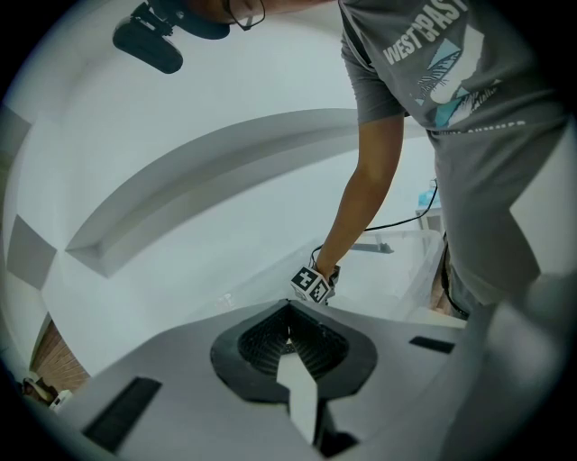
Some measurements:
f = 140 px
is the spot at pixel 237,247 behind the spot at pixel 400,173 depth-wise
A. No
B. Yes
A
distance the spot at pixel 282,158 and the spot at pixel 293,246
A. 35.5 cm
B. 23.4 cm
A
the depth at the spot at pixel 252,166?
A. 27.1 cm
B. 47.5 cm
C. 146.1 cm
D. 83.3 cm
B
